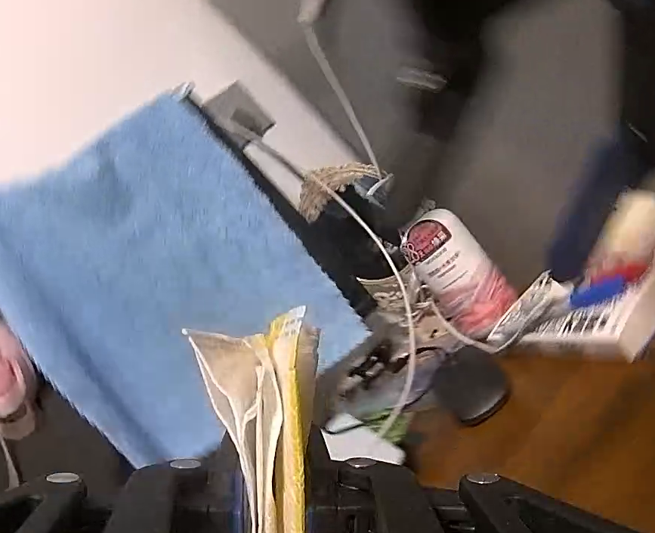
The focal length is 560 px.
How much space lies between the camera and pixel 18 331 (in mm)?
490

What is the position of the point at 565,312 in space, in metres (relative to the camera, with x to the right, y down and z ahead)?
(0.185, 0.033, 0.407)

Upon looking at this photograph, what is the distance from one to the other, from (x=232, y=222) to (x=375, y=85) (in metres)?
0.223

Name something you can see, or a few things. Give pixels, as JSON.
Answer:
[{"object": "folded shopping bag", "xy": [270, 385]}]

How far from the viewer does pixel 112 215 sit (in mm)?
578

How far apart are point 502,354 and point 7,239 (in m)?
0.513

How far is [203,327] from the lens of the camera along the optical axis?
1.921 feet

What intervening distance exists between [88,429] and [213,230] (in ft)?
0.835

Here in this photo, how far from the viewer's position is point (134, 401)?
548mm

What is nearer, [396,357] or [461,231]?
[461,231]

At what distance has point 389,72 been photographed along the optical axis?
57.3 centimetres

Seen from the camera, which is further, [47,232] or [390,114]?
[390,114]

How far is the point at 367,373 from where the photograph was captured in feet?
2.134

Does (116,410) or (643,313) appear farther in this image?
(116,410)

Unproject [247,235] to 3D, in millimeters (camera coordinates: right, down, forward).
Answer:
(-89, -35, 626)

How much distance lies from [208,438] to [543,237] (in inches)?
16.32

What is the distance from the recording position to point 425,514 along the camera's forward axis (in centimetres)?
8.4

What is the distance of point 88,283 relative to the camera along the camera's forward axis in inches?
21.70
